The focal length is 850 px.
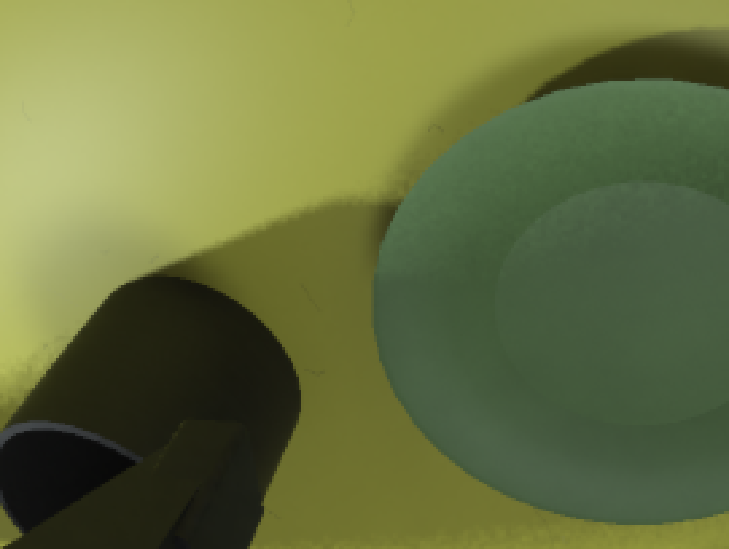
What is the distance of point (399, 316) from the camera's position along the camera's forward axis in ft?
0.860

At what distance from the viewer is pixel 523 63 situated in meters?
0.225

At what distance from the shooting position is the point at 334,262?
0.911 feet

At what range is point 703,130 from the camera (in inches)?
8.16

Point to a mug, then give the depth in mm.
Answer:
(143,394), 252 mm

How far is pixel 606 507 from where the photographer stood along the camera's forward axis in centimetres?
28.5

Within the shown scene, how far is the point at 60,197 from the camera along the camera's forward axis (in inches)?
11.61

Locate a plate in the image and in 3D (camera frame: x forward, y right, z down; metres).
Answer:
(641,300), at (0.251, 0.084, 0.008)

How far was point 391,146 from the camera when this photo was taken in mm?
250
